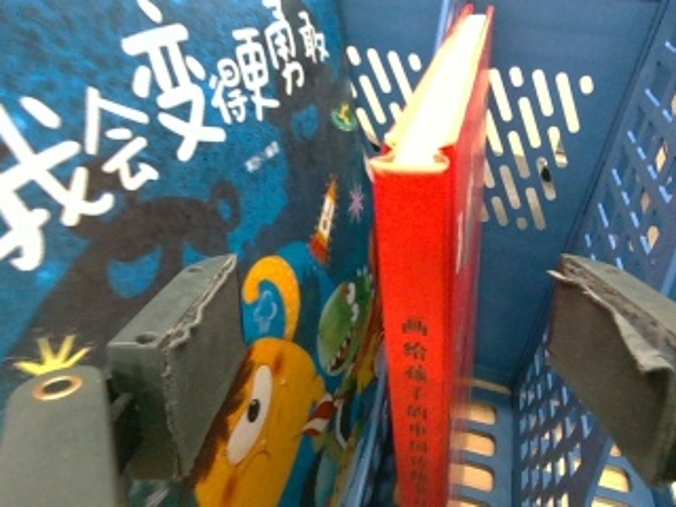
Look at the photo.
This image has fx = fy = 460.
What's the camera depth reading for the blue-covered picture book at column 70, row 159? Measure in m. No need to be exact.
0.10
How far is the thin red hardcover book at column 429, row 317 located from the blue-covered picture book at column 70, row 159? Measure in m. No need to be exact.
0.08
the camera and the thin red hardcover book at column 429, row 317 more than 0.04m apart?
yes
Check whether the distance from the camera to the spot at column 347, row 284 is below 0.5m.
yes
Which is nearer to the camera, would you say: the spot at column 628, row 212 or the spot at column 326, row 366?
spot at column 628, row 212
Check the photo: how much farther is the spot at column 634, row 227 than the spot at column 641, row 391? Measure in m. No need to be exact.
0.10
